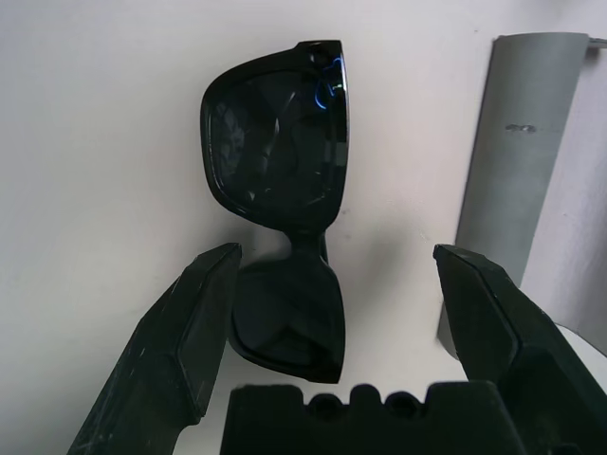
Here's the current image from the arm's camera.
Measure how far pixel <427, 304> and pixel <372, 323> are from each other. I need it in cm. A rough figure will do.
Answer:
3
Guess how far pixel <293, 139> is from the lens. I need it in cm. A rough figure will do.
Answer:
12
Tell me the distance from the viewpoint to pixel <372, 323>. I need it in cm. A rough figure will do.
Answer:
19
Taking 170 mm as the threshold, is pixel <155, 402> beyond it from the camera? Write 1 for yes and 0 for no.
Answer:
0
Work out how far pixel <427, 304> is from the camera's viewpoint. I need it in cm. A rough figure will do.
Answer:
19
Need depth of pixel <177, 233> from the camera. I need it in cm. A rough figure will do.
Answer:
15
